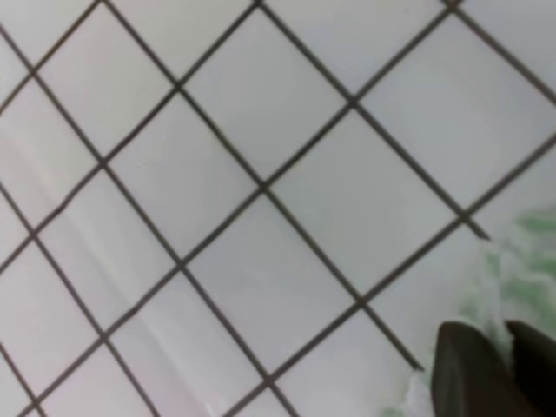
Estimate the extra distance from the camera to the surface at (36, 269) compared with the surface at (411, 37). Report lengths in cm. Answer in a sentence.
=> The range offset of the surface at (36, 269) beyond the surface at (411, 37) is 3.6 centimeters.
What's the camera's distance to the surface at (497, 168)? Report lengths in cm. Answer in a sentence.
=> The z-distance from the camera to the surface at (497, 168) is 15.5 centimeters.
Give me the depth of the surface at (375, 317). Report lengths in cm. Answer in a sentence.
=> The estimated depth of the surface at (375, 317) from the camera is 16.2 centimeters.
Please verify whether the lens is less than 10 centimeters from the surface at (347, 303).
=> no
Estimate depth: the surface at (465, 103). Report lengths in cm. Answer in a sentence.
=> In this image, the depth of the surface at (465, 103) is roughly 15.8 centimeters.
